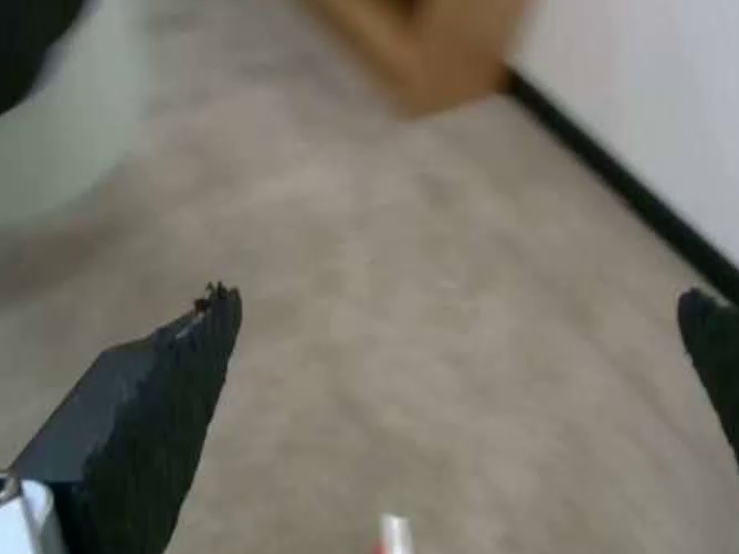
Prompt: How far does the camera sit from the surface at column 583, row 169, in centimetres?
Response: Approximately 99.7 cm.

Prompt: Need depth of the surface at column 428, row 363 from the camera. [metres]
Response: The depth is 0.605 m.

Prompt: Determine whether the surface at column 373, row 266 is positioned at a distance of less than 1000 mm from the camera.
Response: yes

